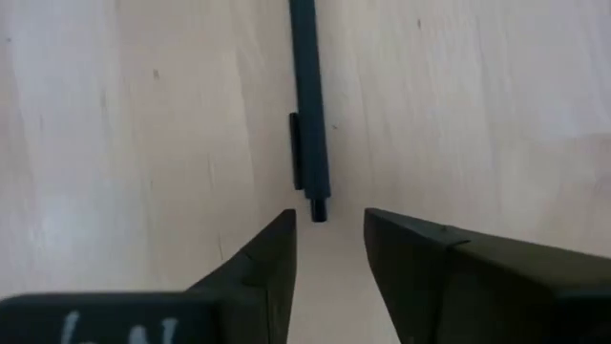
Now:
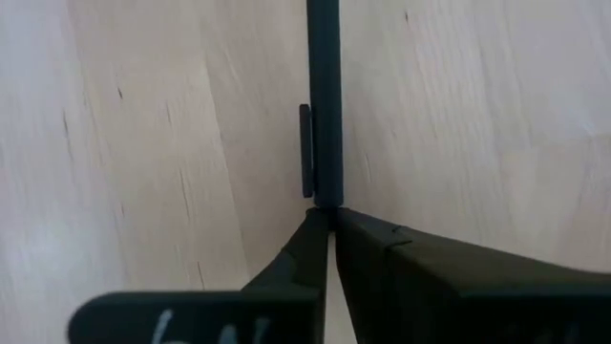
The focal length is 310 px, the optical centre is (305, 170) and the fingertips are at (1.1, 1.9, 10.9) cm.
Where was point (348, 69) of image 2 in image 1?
[366, 69]
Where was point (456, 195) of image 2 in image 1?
[451, 185]
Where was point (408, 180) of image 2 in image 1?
[410, 169]
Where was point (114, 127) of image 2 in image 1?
[148, 108]
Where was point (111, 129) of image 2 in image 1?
[146, 109]
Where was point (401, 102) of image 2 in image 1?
[408, 100]
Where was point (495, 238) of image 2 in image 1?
[483, 222]
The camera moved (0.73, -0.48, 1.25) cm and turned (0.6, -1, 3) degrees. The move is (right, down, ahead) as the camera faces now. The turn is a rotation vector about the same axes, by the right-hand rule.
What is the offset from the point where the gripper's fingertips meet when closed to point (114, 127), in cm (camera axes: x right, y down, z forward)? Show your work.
Match in image 1: (148, 108)
Lens distortion: small
With the camera's turn undone = (148, 108) rotated by (-0.6, 1, -3) degrees = (152, 120)
Parallax in x = 152 − 114 = 38 px
Pixels from centre = 152 − 305 = -153 px
Depth = (focal length × move right − pixels from centre × move ahead) / parallax = (310 × 0.73 − (-153) × 1.25) / 38 = (226.3 − (-191.25)) / 38 = 417.55 / 38 = 11.0 cm
Right of the camera = (x − centre x) × depth / focal length = (114 − 305) × 11.0 / 310 = -6.8 cm
Down from the camera = (y − centre y) × depth / focal length = (127 − 170) × 11.0 / 310 = -1.5 cm
Offset = (right, down, depth) − fingertips = (-6.8, -1.5, 11.0) − (1.1, 1.9, 10.9) = (-7.9, -3.4, 0.1) cm
Is that point where the fingertips would close? no
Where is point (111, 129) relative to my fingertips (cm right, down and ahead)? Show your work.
Match in image 1: (146, 109)
Lens distortion: small
With the camera's turn undone = (146, 109) rotated by (-0.6, 1, -3) degrees = (150, 121)
Parallax in x = 150 − 111 = 39 px
Pixels from centre = 150 − 305 = -155 px
Depth = (focal length × move right − pixels from centre × move ahead) / parallax = (310 × 0.73 − (-155) × 1.25) / 39 = (226.3 − (-193.75)) / 39 = 420.05 / 39 = 10.8 cm
Right of the camera = (x − centre x) × depth / focal length = (111 − 305) × 10.8 / 310 = -6.8 cm
Down from the camera = (y − centre y) × depth / focal length = (129 − 170) × 10.8 / 310 = -1.4 cm
Offset = (right, down, depth) − fingertips = (-6.8, -1.4, 10.8) − (1.1, 1.9, 10.9) = (-7.9, -3.3, -0.1) cm
Is that point where the fingertips would close? no
